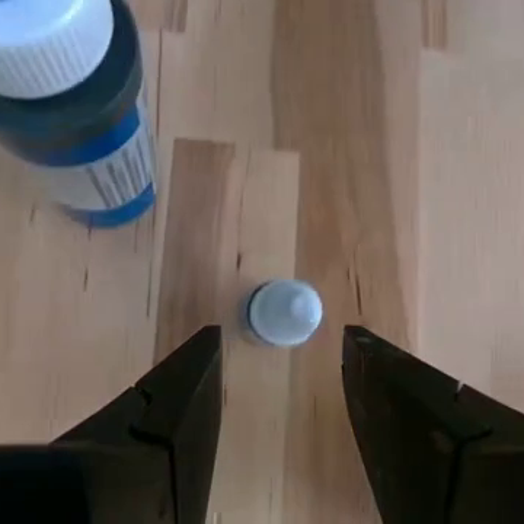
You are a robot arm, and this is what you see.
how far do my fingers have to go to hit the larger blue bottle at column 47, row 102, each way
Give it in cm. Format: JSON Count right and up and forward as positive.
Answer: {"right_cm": -4.2, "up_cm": 5.3, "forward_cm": -1.5}
